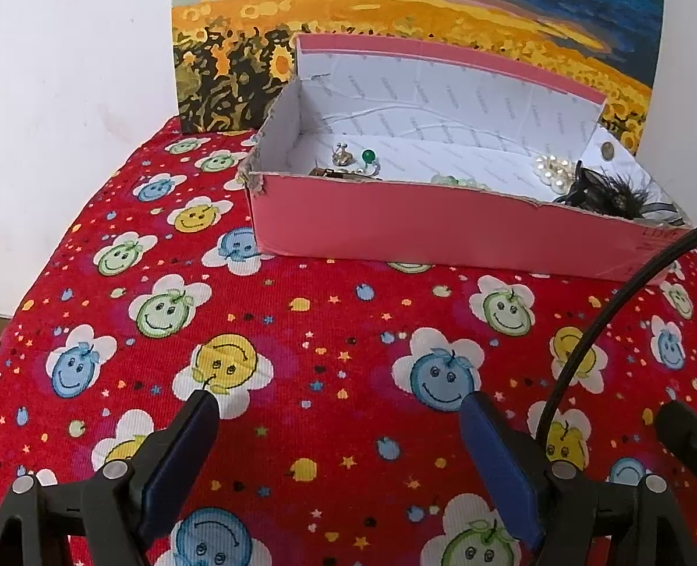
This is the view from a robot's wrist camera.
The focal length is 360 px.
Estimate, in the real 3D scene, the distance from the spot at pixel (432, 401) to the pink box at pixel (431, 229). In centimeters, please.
7.9 centimetres

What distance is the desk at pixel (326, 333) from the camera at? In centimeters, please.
15.3 centimetres

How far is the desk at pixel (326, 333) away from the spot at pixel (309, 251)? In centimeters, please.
4.8 centimetres

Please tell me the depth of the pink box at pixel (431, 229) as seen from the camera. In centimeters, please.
16.6 centimetres

